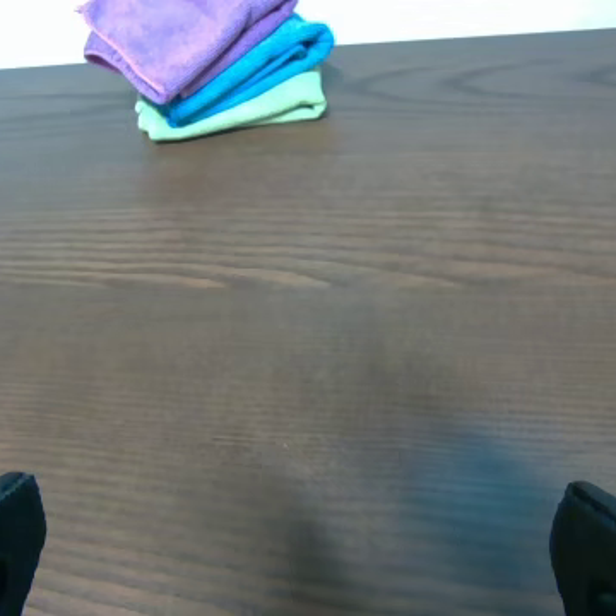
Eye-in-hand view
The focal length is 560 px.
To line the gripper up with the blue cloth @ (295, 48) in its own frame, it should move 0.1 cm right and 6.4 cm up.
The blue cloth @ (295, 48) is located 42.4 cm from the end effector's fingertips.
